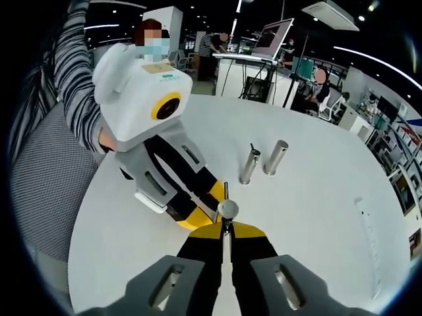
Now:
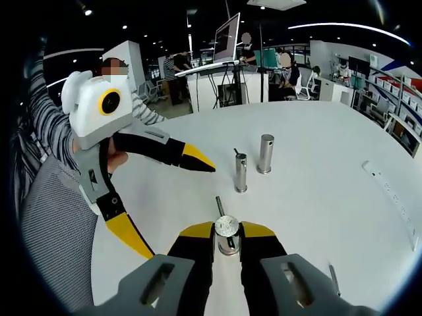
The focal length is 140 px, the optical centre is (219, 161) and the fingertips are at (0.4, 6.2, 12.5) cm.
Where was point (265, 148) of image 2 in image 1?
[277, 152]
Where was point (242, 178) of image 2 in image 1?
[248, 172]
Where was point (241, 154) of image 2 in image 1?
[256, 150]
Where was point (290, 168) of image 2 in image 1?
[292, 178]
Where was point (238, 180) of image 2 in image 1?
[244, 173]
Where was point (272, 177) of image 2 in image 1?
[274, 180]
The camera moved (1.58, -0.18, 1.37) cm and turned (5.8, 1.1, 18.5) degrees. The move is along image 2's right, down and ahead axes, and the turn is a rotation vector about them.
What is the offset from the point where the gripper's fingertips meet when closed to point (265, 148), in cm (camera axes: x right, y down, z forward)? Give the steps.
Same point in image 1: (277, 152)
Lens distortion: small
With the camera's turn undone = (277, 152) rotated by (-5.8, -1.1, -18.5) degrees = (270, 149)
Shift in x = 270 - 265 = 5 px, too small to triangulate
Depth ~ 19.8 cm
Right of the camera ~ 6.7 cm
Down from the camera ~ -1.9 cm
Offset = (right, down, depth) - fingertips = (6.7, -1.9, 19.8) - (0.4, 6.2, 12.5) = (6.3, -8.1, 7.3) cm
Between the fingers? no
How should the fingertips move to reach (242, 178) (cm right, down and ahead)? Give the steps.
Same point in image 1: (248, 172)
Lens distortion: small
With the camera's turn undone = (248, 172) rotated by (-5.8, -1.1, -18.5) degrees = (250, 177)
Shift in x = 250 - 242 = 8 px, too small to triangulate
Depth ~ 18.5 cm
Right of the camera ~ 3.1 cm
Down from the camera ~ 2.4 cm
Offset = (right, down, depth) - fingertips = (3.1, 2.4, 18.5) - (0.4, 6.2, 12.5) = (2.7, -3.8, 6.0) cm
Between the fingers? no
